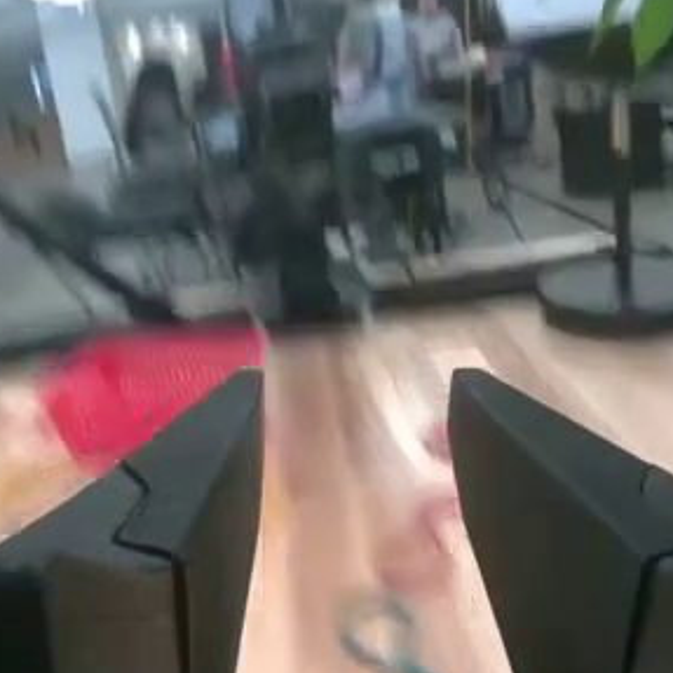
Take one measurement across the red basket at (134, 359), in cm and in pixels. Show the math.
True size: about 15.0 cm
Edge pixels: (58, 432), (209, 328)
Size in pixels = sqrt((209 - 58)^2 + (432 - 328)^2) = 183 px
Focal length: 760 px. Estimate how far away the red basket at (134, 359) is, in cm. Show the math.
Depth = focal length * true size / size in pixels = 760 * 15.0 / 183 = 62.3 cm
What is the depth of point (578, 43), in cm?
60.3
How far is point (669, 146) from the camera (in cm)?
518.6
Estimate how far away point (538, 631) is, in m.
0.079
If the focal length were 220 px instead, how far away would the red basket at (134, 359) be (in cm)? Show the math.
Depth = focal length * true size / size in pixels = 220 * 15.0 / 183 = 18.0 cm
